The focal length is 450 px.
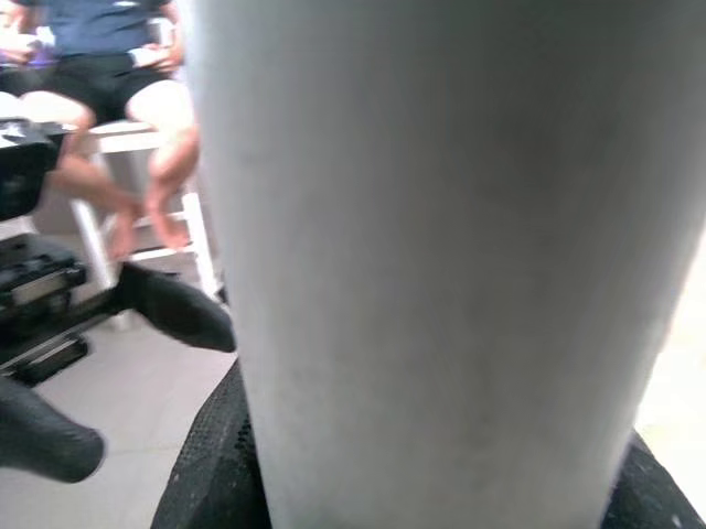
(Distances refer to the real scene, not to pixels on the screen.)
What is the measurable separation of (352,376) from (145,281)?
0.614ft

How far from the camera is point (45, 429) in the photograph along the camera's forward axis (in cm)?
14.2

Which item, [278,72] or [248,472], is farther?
[248,472]

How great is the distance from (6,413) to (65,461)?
2.3cm

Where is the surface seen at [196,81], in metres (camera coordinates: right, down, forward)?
(-0.017, -0.019, 0.048)

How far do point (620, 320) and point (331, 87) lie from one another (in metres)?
0.040

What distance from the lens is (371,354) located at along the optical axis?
0.051m

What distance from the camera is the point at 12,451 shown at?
0.137 meters

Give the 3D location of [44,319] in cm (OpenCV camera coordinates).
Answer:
(-13.9, 2.6, 19.8)

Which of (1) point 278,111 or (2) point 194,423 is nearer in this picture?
(1) point 278,111

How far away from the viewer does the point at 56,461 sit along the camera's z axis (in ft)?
0.464

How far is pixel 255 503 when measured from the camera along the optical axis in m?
0.062

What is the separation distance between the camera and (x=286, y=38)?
0.132 feet

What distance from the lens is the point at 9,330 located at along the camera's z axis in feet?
0.611

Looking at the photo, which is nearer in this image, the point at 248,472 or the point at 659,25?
the point at 659,25

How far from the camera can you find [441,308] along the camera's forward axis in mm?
48

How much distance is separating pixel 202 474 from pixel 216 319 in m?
0.150

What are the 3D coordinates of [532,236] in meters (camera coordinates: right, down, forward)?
(0.018, -0.002, 0.044)

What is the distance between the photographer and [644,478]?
0.064 metres

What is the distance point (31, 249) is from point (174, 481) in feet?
0.604

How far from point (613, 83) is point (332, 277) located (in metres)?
0.032
